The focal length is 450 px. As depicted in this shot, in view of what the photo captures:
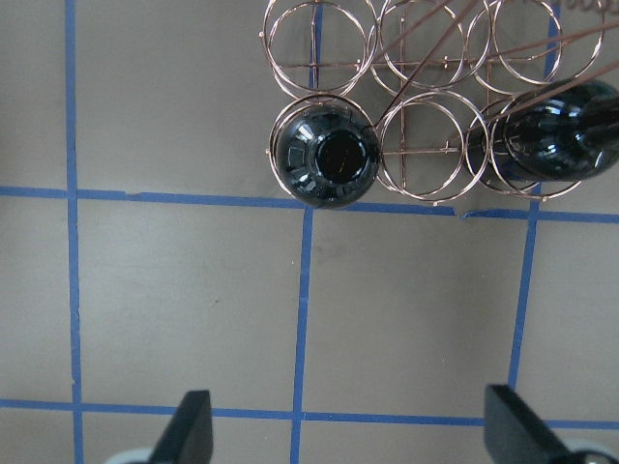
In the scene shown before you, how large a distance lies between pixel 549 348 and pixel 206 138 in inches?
17.10

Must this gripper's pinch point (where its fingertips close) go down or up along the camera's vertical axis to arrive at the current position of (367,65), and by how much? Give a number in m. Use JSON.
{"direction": "up", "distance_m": 0.189}

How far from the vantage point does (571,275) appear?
1.577ft

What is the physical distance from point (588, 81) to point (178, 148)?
0.359 meters

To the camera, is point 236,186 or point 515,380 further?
point 515,380

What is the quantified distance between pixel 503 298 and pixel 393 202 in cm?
16.1

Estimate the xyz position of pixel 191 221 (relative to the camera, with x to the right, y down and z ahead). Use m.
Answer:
(-0.129, -0.008, 0.467)

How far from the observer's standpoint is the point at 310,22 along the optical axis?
0.439m

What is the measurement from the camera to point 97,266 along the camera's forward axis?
47.3 centimetres

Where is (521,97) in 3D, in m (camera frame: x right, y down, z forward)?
(0.160, -0.103, 0.346)

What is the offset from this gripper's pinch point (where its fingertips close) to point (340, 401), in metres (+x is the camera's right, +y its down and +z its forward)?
(0.018, 0.133, 0.340)

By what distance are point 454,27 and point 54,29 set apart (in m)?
0.393

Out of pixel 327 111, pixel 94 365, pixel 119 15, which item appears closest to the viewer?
pixel 327 111

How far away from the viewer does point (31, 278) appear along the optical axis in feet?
1.554

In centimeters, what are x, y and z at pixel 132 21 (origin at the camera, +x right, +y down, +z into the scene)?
(-18.0, -20.4, 43.7)

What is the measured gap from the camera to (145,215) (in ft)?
1.527

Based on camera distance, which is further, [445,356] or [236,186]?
[445,356]

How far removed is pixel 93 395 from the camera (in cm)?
49.5

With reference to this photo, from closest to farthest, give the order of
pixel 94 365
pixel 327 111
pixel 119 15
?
pixel 327 111 < pixel 119 15 < pixel 94 365

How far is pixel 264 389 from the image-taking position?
0.496 metres

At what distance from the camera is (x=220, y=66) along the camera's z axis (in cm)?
44.4

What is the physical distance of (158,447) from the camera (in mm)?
112

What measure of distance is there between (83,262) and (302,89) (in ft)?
0.956

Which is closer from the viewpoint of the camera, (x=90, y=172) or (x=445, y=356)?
(x=90, y=172)

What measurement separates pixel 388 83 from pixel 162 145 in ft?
0.780

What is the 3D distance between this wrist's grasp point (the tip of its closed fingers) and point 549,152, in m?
0.232

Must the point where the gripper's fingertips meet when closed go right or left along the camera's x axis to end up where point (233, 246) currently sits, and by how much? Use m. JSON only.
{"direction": "left", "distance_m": 0.097}
